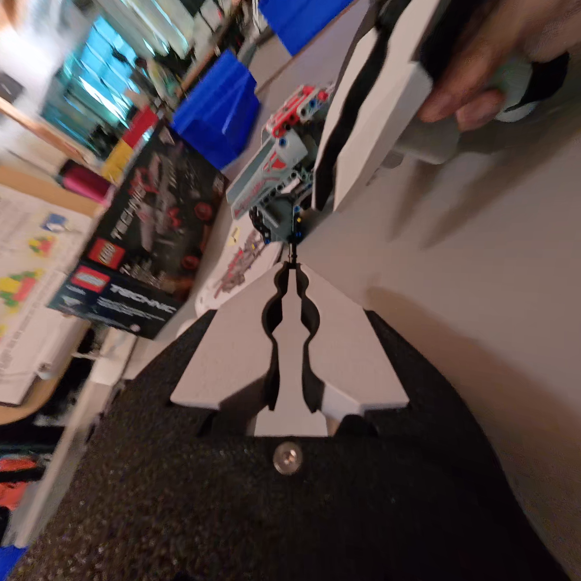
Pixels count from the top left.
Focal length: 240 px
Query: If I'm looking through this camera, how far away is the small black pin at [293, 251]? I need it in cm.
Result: 15.8
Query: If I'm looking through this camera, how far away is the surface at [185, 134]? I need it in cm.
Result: 46.2
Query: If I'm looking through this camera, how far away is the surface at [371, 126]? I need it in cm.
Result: 11.2
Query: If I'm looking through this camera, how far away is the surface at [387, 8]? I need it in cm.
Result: 12.9
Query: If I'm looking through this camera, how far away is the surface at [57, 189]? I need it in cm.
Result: 40.3
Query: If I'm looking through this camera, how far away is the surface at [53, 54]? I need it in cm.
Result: 456.8
